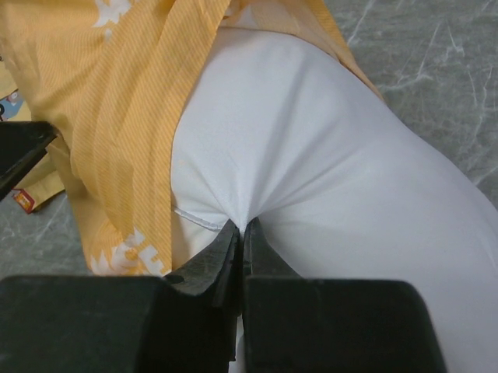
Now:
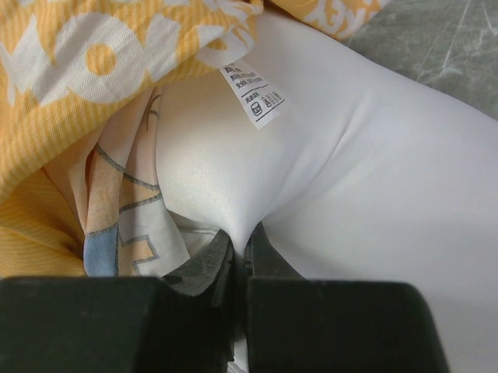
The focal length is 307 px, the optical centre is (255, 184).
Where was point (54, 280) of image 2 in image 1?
on the gripper
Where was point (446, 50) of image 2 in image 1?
[420, 61]
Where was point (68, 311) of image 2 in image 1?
on the gripper
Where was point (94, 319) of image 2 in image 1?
on the gripper
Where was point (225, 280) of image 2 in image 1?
on the gripper
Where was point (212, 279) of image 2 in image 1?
on the gripper
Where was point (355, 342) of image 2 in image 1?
on the gripper
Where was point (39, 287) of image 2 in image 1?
on the gripper
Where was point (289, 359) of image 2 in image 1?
on the gripper
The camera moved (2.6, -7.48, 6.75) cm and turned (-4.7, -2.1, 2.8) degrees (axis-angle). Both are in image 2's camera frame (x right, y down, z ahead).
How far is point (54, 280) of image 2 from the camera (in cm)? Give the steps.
Match in image 1: it moves with the camera, so can't triangulate
Depth by eye ≈ 3.4 cm
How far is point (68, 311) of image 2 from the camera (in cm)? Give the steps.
Match in image 1: it moves with the camera, so can't triangulate
Depth by eye ≈ 3.2 cm
